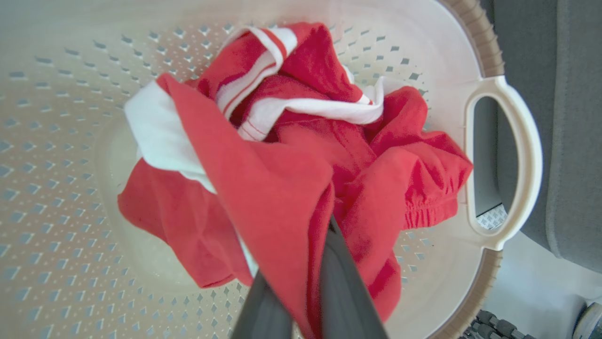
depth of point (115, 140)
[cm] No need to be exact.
19 centimetres

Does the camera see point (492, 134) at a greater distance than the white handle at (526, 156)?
yes

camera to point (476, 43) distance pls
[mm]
124 millimetres

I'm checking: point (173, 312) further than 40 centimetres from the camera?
no

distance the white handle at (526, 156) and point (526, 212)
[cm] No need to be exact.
3 centimetres

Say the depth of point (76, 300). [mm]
153 millimetres

